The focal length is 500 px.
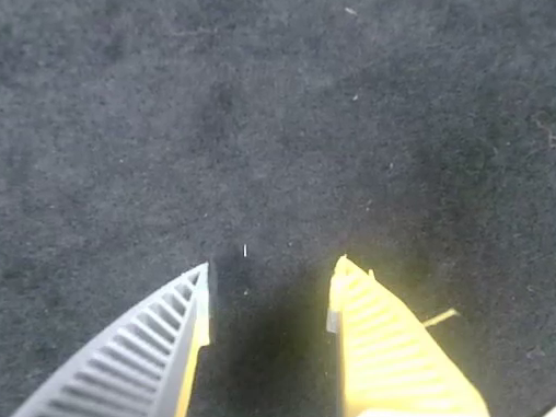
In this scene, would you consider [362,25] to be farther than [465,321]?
No

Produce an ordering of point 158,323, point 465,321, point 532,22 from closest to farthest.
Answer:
1. point 158,323
2. point 532,22
3. point 465,321

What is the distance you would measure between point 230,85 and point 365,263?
59 mm

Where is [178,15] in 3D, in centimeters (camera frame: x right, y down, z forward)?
(-2.2, -4.3, 11.2)

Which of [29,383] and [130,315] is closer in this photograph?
[130,315]

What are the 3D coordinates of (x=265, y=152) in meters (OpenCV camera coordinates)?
(-0.003, -0.014, 0.124)

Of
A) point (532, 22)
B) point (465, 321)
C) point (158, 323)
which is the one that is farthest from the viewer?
point (465, 321)

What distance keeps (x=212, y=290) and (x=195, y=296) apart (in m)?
0.019

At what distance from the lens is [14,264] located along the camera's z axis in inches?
4.92

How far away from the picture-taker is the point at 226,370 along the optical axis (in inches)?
5.53

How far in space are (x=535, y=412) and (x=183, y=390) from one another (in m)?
0.121

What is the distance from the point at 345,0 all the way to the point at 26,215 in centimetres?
9.2

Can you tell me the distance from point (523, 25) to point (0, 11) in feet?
0.396

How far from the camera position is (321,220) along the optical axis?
5.14 inches

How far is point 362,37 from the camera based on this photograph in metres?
0.118

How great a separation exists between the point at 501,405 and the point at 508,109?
0.091 metres

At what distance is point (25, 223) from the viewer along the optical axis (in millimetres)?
122

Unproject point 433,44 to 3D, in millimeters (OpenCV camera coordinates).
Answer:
(37, -39, 121)

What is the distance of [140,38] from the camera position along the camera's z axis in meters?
0.113

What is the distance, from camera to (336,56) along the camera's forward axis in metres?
0.119

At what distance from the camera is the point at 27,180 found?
11.9 centimetres

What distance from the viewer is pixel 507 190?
0.441 feet

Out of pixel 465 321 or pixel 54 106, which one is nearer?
pixel 54 106
